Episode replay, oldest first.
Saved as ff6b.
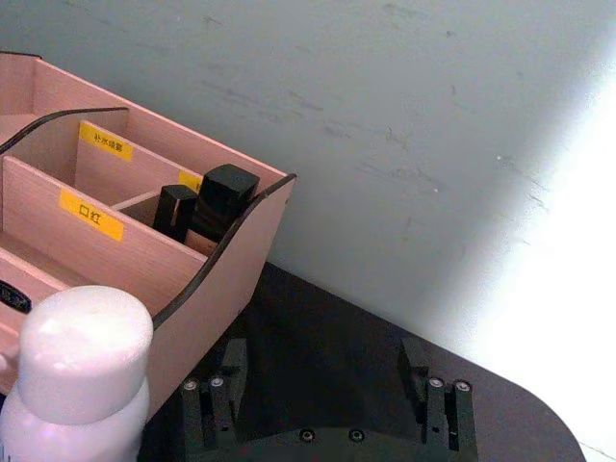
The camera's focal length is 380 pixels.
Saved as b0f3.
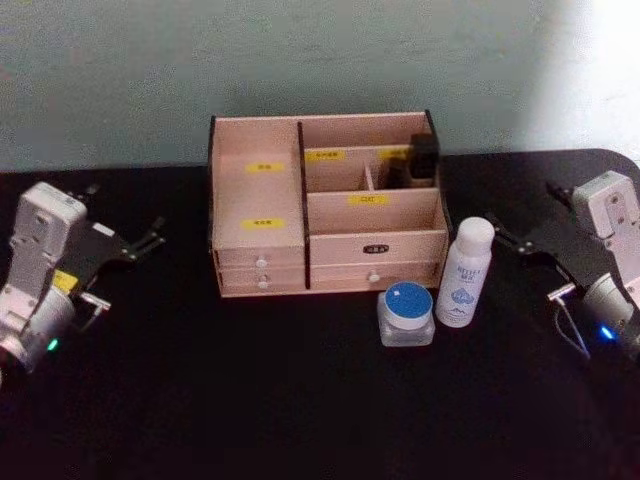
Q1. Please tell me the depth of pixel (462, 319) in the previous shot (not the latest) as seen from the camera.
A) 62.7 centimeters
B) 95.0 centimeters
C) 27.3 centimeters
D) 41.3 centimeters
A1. D

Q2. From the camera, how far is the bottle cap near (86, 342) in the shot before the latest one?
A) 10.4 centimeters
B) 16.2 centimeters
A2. A

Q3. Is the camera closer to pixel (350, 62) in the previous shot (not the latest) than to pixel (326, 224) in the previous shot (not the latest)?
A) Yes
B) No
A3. A

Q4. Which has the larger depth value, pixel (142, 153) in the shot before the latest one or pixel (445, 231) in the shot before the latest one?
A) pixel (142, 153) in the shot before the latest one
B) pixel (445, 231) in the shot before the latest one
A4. B

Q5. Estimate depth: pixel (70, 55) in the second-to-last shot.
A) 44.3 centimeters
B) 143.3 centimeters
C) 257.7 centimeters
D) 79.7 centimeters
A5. A

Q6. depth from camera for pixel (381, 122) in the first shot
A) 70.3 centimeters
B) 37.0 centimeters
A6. B

